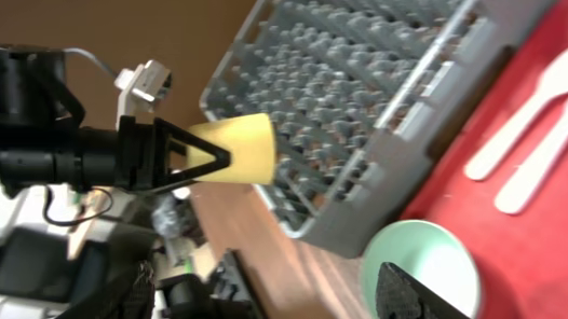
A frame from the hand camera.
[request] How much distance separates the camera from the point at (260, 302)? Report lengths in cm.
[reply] 56.2
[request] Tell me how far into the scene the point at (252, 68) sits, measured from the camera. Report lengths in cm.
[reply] 77.2
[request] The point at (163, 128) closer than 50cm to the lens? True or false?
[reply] true
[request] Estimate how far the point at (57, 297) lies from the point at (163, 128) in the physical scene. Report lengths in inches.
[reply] 116.7
